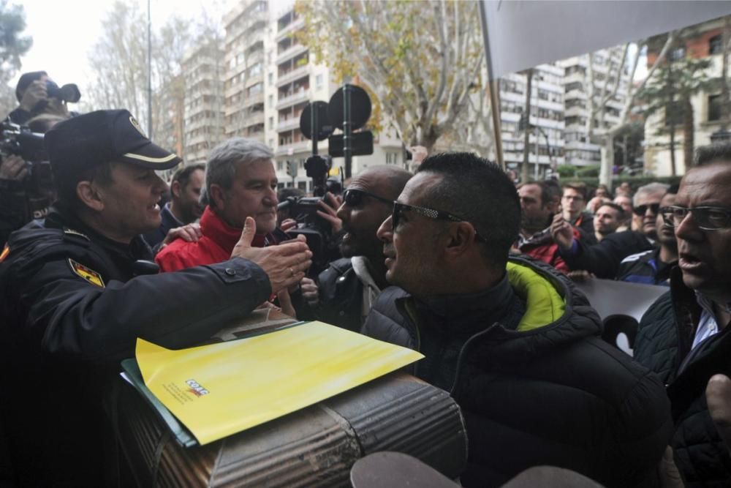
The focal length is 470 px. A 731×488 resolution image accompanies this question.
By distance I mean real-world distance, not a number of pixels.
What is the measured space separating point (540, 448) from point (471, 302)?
0.43 metres

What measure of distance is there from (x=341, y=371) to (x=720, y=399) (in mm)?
882

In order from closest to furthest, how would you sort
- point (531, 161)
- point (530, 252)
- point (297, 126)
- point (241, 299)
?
1. point (241, 299)
2. point (530, 252)
3. point (297, 126)
4. point (531, 161)

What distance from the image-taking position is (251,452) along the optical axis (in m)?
0.57

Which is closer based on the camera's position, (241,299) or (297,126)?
(241,299)

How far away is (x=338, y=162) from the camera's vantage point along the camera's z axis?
3691 centimetres

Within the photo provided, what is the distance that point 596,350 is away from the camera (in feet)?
4.15

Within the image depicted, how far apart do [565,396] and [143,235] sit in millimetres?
3564

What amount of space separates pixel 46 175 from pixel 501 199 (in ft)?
11.1

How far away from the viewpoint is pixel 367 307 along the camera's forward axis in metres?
2.49

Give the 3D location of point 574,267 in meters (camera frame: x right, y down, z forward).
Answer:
(1.71, 0.19, 3.86)

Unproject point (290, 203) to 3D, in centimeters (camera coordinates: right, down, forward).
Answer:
(-55, -30, 342)

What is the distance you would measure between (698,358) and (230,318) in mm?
1481

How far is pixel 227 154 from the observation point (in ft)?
7.93

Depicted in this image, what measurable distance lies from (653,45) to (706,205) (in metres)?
27.3

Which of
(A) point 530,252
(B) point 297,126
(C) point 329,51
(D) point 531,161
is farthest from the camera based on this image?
(D) point 531,161

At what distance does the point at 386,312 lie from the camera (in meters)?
1.72

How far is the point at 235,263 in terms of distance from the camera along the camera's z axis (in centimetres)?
121

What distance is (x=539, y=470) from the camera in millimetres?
563

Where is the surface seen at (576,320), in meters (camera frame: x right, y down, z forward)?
(0.58, 0.21, 1.28)

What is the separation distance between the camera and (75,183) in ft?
5.17

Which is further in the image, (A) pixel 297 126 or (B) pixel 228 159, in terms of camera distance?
(A) pixel 297 126

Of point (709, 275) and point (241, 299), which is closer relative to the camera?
point (241, 299)
